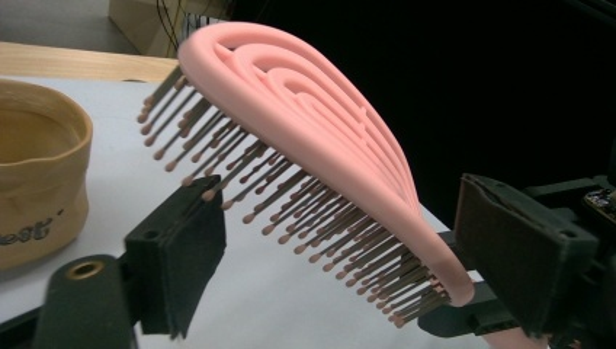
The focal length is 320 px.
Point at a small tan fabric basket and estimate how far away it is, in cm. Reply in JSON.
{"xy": [35, 167], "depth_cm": 13.6}
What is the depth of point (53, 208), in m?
0.155
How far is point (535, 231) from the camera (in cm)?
6.6
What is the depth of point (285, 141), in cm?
6.2
